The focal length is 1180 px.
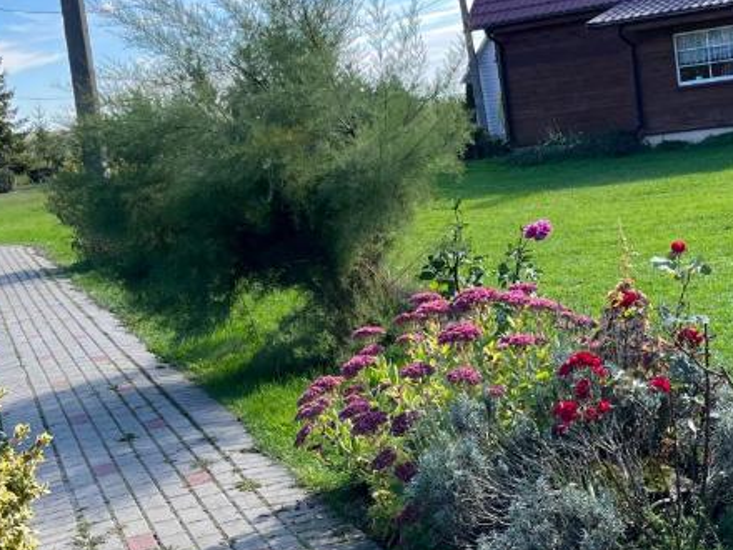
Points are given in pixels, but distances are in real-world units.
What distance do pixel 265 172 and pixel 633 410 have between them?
378 cm

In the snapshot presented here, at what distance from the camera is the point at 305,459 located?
6653 millimetres

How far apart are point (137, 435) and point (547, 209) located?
30.0 ft

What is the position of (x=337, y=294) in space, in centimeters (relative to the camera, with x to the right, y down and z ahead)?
(-20, 14, 858)

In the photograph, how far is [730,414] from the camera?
184 inches

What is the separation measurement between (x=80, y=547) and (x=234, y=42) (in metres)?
4.07

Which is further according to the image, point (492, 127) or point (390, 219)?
point (492, 127)

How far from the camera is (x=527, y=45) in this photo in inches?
957

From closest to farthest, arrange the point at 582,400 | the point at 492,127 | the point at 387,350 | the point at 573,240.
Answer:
1. the point at 582,400
2. the point at 387,350
3. the point at 573,240
4. the point at 492,127

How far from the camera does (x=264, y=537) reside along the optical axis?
5.48 metres

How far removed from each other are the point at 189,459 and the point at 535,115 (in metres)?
18.5

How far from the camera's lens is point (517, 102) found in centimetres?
2464

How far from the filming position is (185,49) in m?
8.55

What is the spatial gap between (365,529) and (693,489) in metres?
1.57

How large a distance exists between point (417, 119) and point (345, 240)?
3.34 feet

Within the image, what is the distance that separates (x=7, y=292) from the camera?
53.4 ft

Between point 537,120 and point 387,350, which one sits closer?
point 387,350

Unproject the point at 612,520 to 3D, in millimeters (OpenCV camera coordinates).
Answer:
(901, 899, 4283)

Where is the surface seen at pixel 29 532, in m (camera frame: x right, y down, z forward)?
(-1.36, 1.04, 4.92)

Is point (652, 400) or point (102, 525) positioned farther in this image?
point (102, 525)

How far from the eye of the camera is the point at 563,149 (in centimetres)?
2305

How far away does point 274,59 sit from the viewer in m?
8.38

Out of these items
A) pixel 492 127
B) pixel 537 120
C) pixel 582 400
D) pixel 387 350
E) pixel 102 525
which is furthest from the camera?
pixel 492 127
